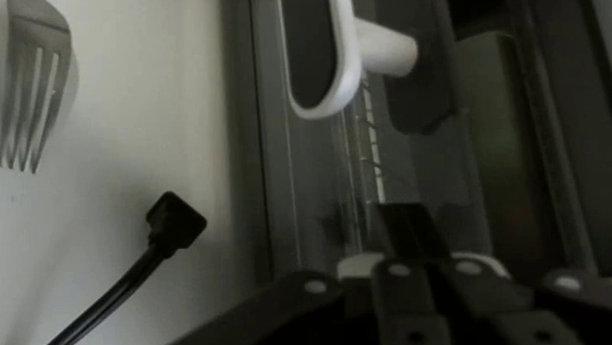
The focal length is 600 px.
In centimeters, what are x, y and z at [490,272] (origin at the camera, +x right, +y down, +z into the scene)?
(3.9, 2.1, 12.9)

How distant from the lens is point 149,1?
1.062 ft

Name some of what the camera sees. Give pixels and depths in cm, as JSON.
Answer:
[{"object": "plug", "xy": [175, 222], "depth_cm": 25.9}, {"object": "fork", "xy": [37, 42], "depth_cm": 23.5}]

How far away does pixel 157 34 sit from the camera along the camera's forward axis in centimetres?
32.3

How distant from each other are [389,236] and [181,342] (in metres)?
0.062

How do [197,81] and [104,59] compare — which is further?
[197,81]

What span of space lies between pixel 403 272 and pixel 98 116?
0.617 feet

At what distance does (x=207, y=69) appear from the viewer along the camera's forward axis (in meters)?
0.360

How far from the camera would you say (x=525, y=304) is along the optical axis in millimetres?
115

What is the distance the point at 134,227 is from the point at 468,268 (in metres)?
0.183

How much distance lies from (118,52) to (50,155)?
0.245 ft

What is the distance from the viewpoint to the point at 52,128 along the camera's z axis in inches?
9.62

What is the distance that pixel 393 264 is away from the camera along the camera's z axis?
0.130 meters

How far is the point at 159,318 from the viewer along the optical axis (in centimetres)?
27.4

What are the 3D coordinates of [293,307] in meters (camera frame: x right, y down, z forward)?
(-0.002, 0.025, 0.113)

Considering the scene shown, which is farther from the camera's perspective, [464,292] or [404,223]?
[404,223]

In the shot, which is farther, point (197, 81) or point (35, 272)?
point (197, 81)

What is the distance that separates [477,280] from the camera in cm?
12.5
